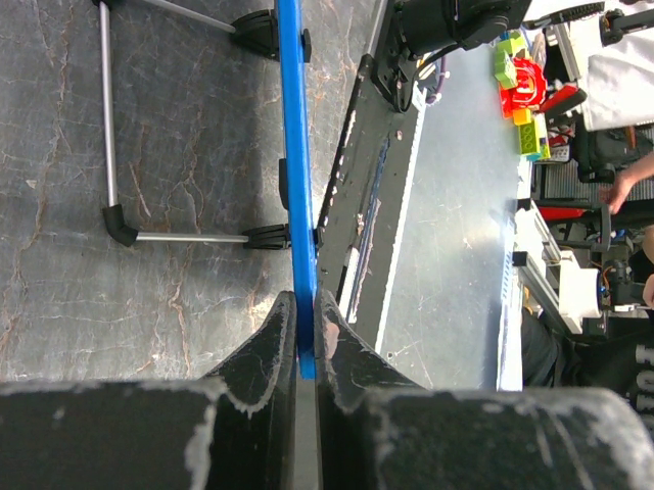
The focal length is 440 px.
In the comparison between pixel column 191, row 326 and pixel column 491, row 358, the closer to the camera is pixel column 191, row 326.
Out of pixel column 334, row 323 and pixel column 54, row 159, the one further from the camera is pixel column 54, row 159.
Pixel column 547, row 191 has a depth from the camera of three hundred eighty-seven centimetres.
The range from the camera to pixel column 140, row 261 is twenty-six centimetres.
